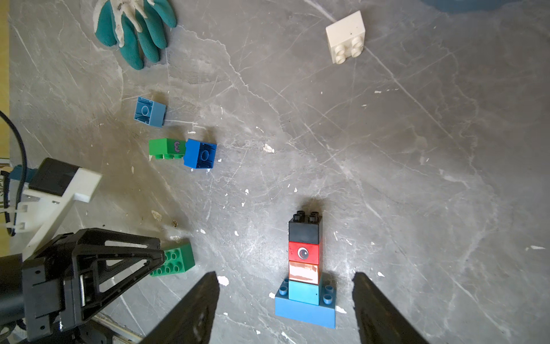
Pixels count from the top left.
In this gripper-camera shot, is the green brick located at <178, 263> positioned within 40 centimeters of the fingertips, measured point to point? True or false?
=> true
The gripper should line up with the glove; which way should it move sideways?
=> left
In the image, is the glove up or down from the green brick located at <178, 263>?
=> up
